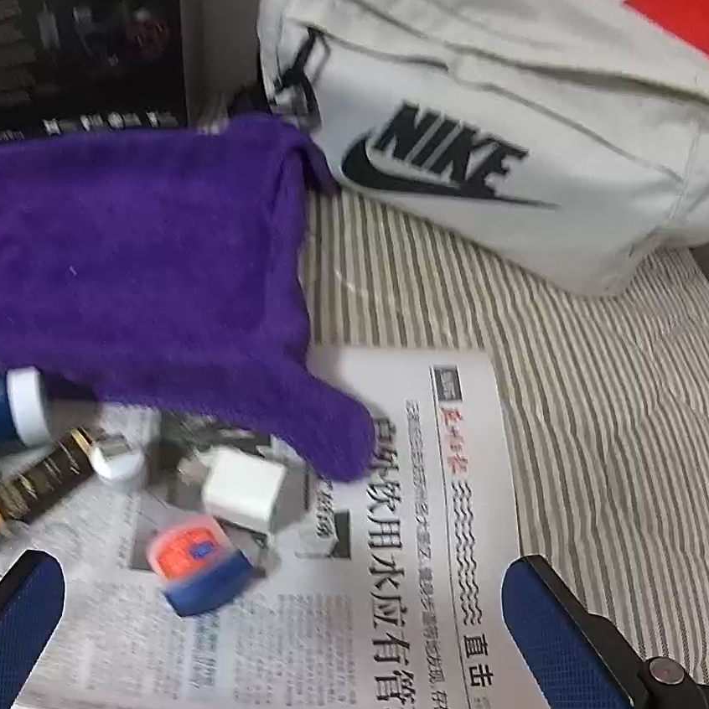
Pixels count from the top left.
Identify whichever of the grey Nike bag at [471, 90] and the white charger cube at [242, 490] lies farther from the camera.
The grey Nike bag
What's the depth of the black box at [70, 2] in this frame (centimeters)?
~28.3cm
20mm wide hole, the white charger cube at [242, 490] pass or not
No
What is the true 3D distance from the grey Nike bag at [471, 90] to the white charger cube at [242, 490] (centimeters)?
~25.8cm
